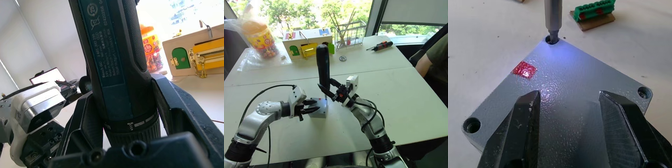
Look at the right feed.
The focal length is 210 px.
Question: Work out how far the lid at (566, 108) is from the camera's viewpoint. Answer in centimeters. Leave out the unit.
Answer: 10.9

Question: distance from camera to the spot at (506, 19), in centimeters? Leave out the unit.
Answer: 20.7

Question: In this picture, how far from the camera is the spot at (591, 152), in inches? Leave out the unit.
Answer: 3.9

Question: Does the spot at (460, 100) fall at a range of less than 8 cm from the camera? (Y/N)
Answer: N

